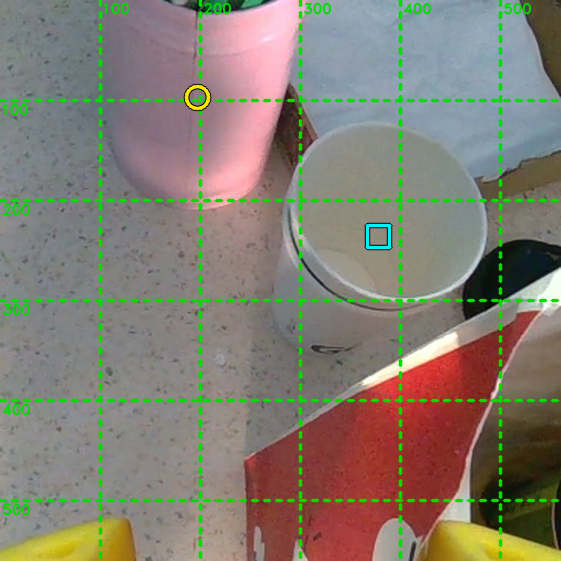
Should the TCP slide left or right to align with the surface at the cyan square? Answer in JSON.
{"estimate": "right"}
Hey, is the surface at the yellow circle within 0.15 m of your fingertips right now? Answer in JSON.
{"estimate": false}
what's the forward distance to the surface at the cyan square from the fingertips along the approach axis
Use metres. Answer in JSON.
{"estimate_m": 0.248}
